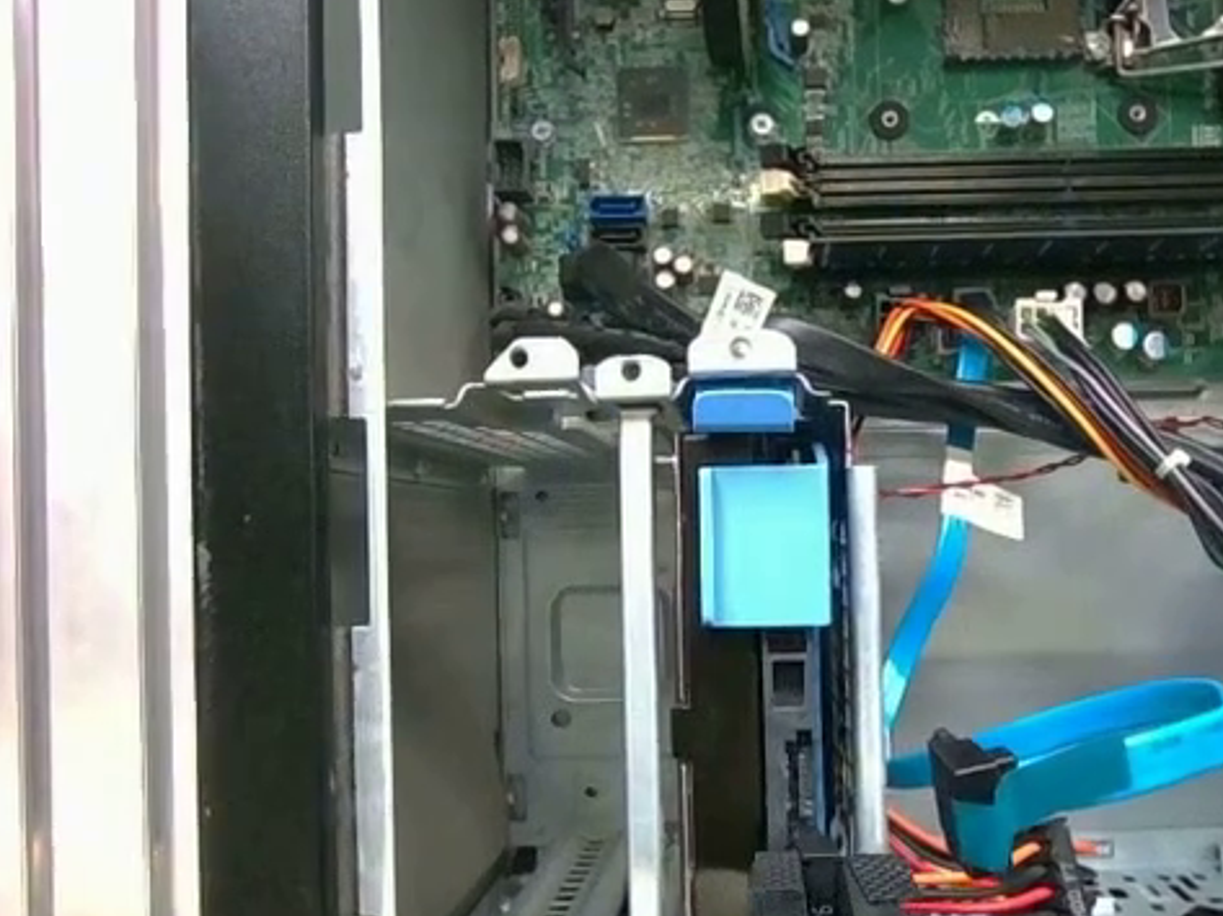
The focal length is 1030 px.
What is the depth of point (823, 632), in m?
0.173
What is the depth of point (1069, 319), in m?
0.279
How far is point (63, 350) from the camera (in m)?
0.329
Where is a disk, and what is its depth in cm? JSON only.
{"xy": [766, 547], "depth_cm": 16.6}
